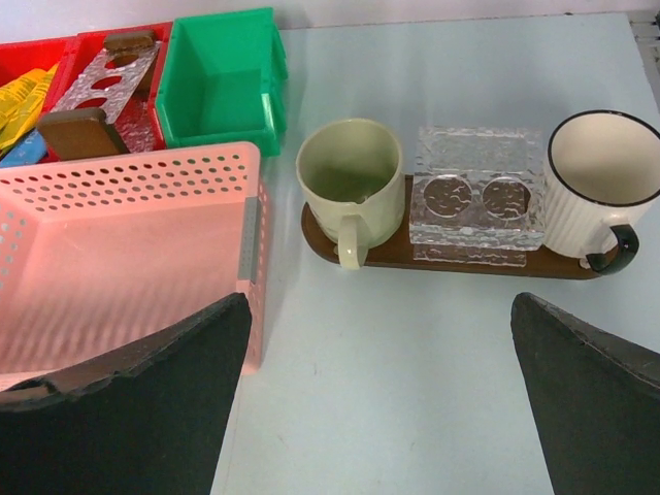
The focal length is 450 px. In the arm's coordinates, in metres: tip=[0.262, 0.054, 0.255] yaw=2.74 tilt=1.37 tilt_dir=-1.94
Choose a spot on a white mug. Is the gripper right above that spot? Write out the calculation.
White mug: at (608, 175)
Going straight down, the gripper lands at: (418, 409)
Error right in the picture: about 0.167 m
Error up in the picture: about 0.171 m
Picture right, in the arm's axes = (cos(yaw), sin(yaw)) = (cos(2.74), sin(2.74)) = (-0.920, 0.391)
Picture up, in the arm's axes = (-sin(yaw), cos(yaw)) = (-0.391, -0.920)
Move = error right * picture right + error up * picture up = 0.167 * (-0.920, 0.391) + 0.171 * (-0.391, -0.920) = (-0.221, -0.092) m
Goal = tip + move = (0.262, 0.054) + (-0.221, -0.092) = (0.041, -0.038) m
Distance to move = sqrt((-0.221)^2 + (-0.092)^2) = 0.239 m
Lined up (within 0.02 m)? 0.239 >= 0.02, so no
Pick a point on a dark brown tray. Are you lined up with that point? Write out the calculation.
Dark brown tray: at (391, 252)
Going straight down, the gripper lands at: (418, 409)
Error right in the picture: about -0.019 m
Error up in the picture: about 0.135 m
Picture right, in the arm's axes = (cos(yaw), sin(yaw)) = (cos(2.74), sin(2.74)) = (-0.920, 0.391)
Picture up, in the arm's axes = (-sin(yaw), cos(yaw)) = (-0.391, -0.920)
Move = error right * picture right + error up * picture up = -0.019 * (-0.920, 0.391) + 0.135 * (-0.391, -0.920) = (-0.035, -0.132) m
Goal = tip + move = (0.262, 0.054) + (-0.035, -0.132) = (0.227, -0.078) m
Distance to move = sqrt((-0.035)^2 + (-0.132)^2) = 0.137 m
Lined up (within 0.02 m)? 0.137 >= 0.02, so no
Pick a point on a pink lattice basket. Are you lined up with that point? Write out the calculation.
Pink lattice basket: at (95, 259)
Going straight down, the gripper lands at: (418, 409)
Error right in the picture: about -0.337 m
Error up in the picture: about 0.152 m
Picture right, in the arm's axes = (cos(yaw), sin(yaw)) = (cos(2.74), sin(2.74)) = (-0.920, 0.391)
Picture up, in the arm's axes = (-sin(yaw), cos(yaw)) = (-0.391, -0.920)
Move = error right * picture right + error up * picture up = -0.337 * (-0.920, 0.391) + 0.152 * (-0.391, -0.920) = (0.251, -0.272) m
Goal = tip + move = (0.262, 0.054) + (0.251, -0.272) = (0.513, -0.218) m
Distance to move = sqrt(0.251^2 + (-0.272)^2) = 0.370 m
Lined up (within 0.02 m)? 0.370 >= 0.02, so no
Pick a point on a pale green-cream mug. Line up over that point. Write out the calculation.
Pale green-cream mug: at (352, 175)
Going straight down, the gripper lands at: (418, 409)
Error right in the picture: about -0.053 m
Error up in the picture: about 0.200 m
Picture right, in the arm's axes = (cos(yaw), sin(yaw)) = (cos(2.74), sin(2.74)) = (-0.920, 0.391)
Picture up, in the arm's axes = (-sin(yaw), cos(yaw)) = (-0.391, -0.920)
Move = error right * picture right + error up * picture up = -0.053 * (-0.920, 0.391) + 0.200 * (-0.391, -0.920) = (-0.029, -0.205) m
Goal = tip + move = (0.262, 0.054) + (-0.029, -0.205) = (0.233, -0.151) m
Distance to move = sqrt((-0.029)^2 + (-0.205)^2) = 0.207 m
Lined up to begin with (within 0.02 m)? 0.207 >= 0.02, so no
